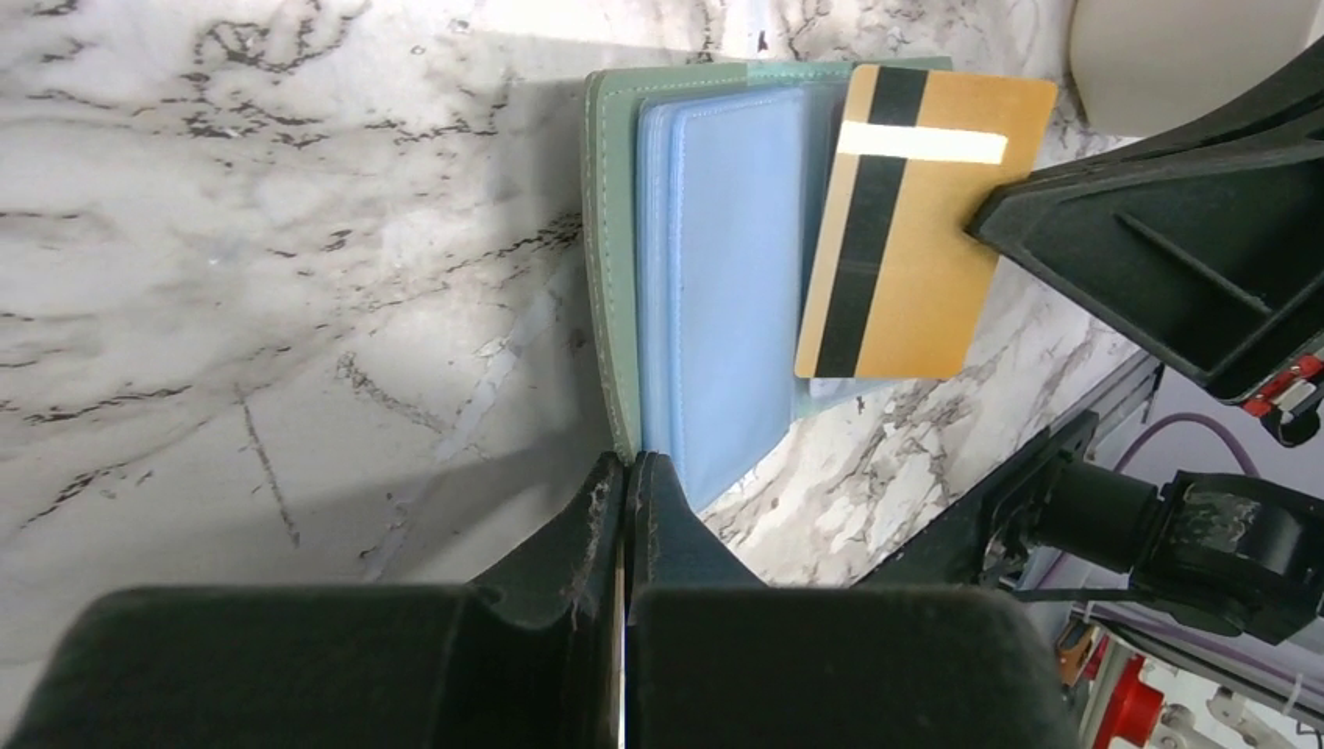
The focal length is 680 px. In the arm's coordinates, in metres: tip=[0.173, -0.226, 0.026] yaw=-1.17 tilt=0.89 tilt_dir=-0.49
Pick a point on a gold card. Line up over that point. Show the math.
Gold card: pixel (906, 219)
Going straight down, the gripper lands at: (588, 444)
Error right in the image: about 0.083 m
Error up in the image: about 0.049 m
Image right, in the arm's axes = (cos(yaw), sin(yaw)) = (cos(-1.17), sin(-1.17)) = (0.390, -0.921)
Image up, in the arm's axes = (-sin(yaw), cos(yaw)) = (0.921, 0.390)
Move = error right * image right + error up * image up = 0.083 * (0.390, -0.921) + 0.049 * (0.921, 0.390) = (0.077, -0.057) m
Goal = tip + move = (0.173, -0.226) + (0.077, -0.057) = (0.250, -0.283) m
Length of the move = sqrt(0.077^2 + (-0.057)^2) = 0.096 m
Lined up before moving (within 0.02 m)? 0.096 >= 0.02, so no
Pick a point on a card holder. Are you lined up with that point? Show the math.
Card holder: pixel (609, 266)
Going straight down, the gripper lands at: (588, 444)
Error right in the image: about -0.007 m (measured in the arm's xy plane; from this camera angle, the point appears right of the landing spot)
Error up in the image: about 0.047 m
Image right, in the arm's axes = (cos(yaw), sin(yaw)) = (cos(-1.17), sin(-1.17)) = (0.390, -0.921)
Image up, in the arm's axes = (-sin(yaw), cos(yaw)) = (0.921, 0.390)
Move = error right * image right + error up * image up = -0.007 * (0.390, -0.921) + 0.047 * (0.921, 0.390) = (0.041, 0.025) m
Goal = tip + move = (0.173, -0.226) + (0.041, 0.025) = (0.214, -0.201) m
Length of the move = sqrt(0.041^2 + 0.025^2) = 0.048 m
Lined up (within 0.02 m)? 0.048 >= 0.02, so no
